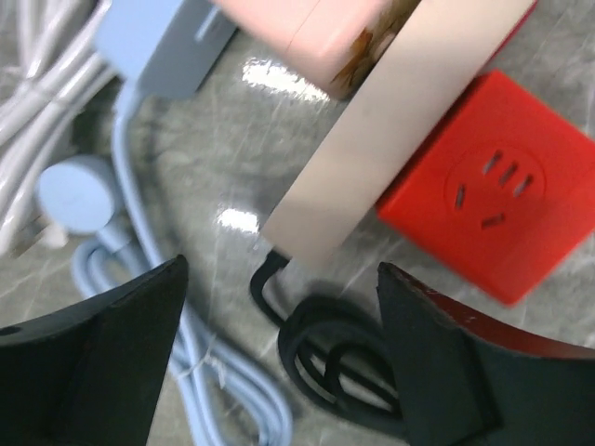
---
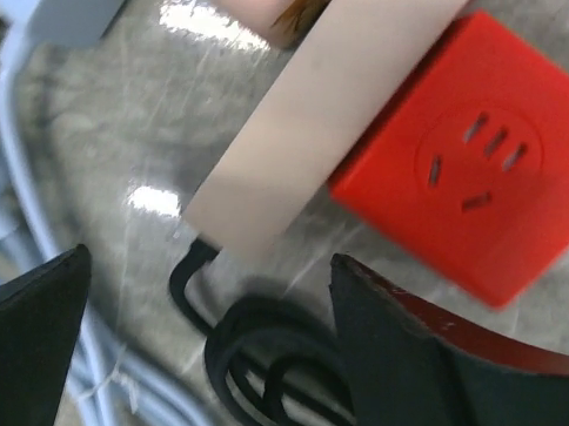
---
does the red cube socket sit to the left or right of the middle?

right

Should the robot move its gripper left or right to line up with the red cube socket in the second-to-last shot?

right

